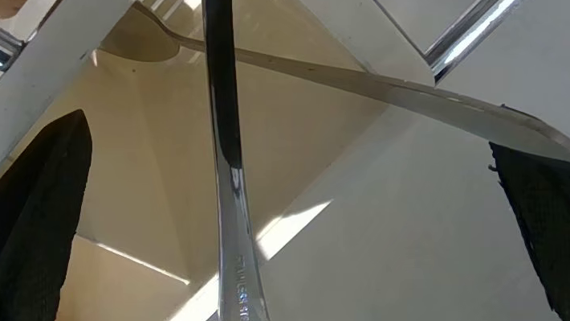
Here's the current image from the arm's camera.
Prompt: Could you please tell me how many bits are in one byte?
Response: Eight bits.

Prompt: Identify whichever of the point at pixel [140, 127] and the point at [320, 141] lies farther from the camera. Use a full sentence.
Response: Depth comparison of the point at pixel [140, 127] and the point at [320, 141]: the farther is the point at pixel [140, 127].

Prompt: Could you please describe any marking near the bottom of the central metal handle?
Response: There appears to be small raised or stamped lettering running along the metal.

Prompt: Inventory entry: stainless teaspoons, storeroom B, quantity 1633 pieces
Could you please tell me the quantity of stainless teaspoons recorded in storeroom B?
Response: The recorded quantity is 1633 pieces.

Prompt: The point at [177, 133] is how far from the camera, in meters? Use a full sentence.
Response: The image puts the point at [177, 133] at a depth of 0.18m.

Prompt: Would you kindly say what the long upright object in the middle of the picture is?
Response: It is a shiny metal utensil handle, pointing up and down through the middle of the picture.

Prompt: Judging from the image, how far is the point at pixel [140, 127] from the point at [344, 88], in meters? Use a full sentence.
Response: The real-world distance between the point at pixel [140, 127] and the point at [344, 88] is approximately 0.09m.

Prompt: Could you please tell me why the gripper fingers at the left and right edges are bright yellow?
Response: The gripper fingers at the edges are actually black, not bright yellow.

